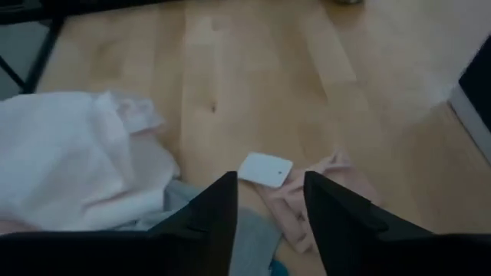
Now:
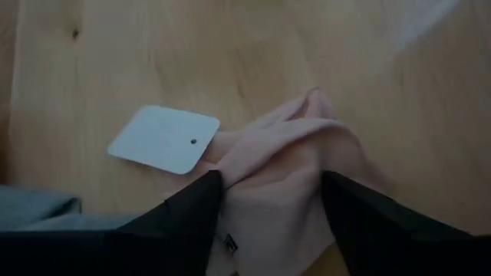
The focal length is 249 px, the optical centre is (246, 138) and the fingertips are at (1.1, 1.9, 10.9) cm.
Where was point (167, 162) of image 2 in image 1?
[271, 182]
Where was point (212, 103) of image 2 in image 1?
[287, 154]
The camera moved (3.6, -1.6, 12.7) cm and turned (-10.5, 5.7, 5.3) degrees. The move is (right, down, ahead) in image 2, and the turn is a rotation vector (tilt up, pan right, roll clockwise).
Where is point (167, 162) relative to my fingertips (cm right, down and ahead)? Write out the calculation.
In image 1: (271, 182)
Lens distortion: small
Without the rotation = (271, 182) rotated by (10.5, -5.7, -5.3) degrees = (248, 135)
Parallax in x = 248 - 167 = 81 px
Pixels from centre = 248 - 246 = 2 px
Depth = (focal length × move right - pixels from centre × move ahead) / parallax = (249 × 3.6 - 2 × 12.7) / 81 = (896.4 - 25.4) / 81 = 871 / 81 = 10.8 cm
Right of the camera = (x - centre x) × depth / focal length = (167 - 246) × 10.8 / 249 = -3.4 cm
Down from the camera = (y - centre y) × depth / focal length = (162 - 138) × 10.8 / 249 = 1.0 cm
Offset = (right, down, depth) - fingertips = (-3.4, 1.0, 10.8) - (1.1, 1.9, 10.9) = (-4.5, -0.9, -0.1) cm
Between the fingers? maybe
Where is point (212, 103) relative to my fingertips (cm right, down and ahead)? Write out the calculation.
In image 1: (287, 154)
Lens distortion: small
Without the rotation = (287, 154) rotated by (10.5, -5.7, -5.3) degrees = (261, 106)
Parallax in x = 261 - 212 = 49 px
Pixels from centre = 261 - 246 = 15 px
Depth = (focal length × move right - pixels from centre × move ahead) / parallax = (249 × 3.6 - 15 × 12.7) / 49 = (896.4 - 190.5) / 49 = 705.9 / 49 = 14.4 cm
Right of the camera = (x - centre x) × depth / focal length = (212 - 246) × 14.4 / 249 = -2.0 cm
Down from the camera = (y - centre y) × depth / focal length = (103 - 138) × 14.4 / 249 = -2.0 cm
Offset = (right, down, depth) - fingertips = (-2.0, -2.0, 14.4) - (1.1, 1.9, 10.9) = (-3.1, -3.9, 3.5) cm
Between the fingers? no
